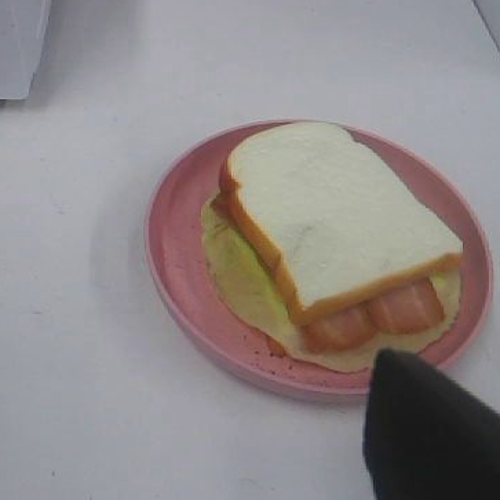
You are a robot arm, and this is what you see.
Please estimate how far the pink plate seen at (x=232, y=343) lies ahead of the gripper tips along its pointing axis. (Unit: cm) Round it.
24
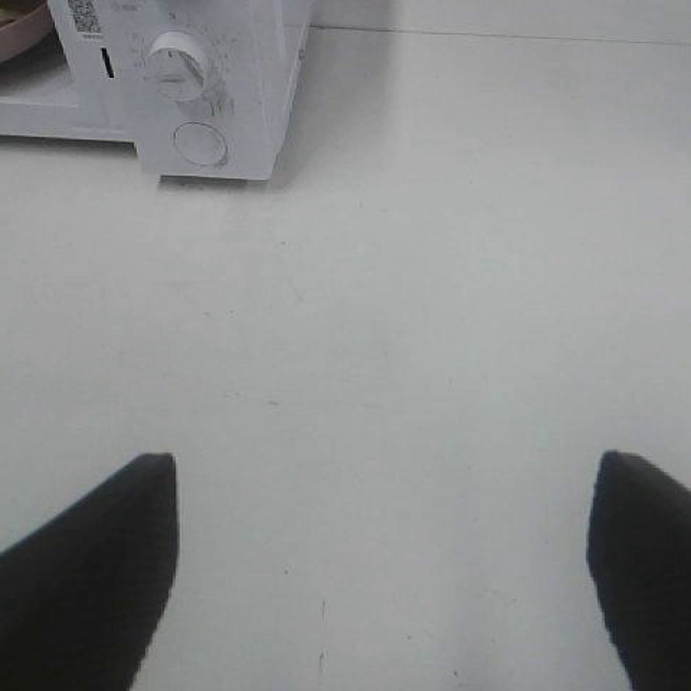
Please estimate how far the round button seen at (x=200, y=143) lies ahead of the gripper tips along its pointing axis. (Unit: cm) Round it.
41
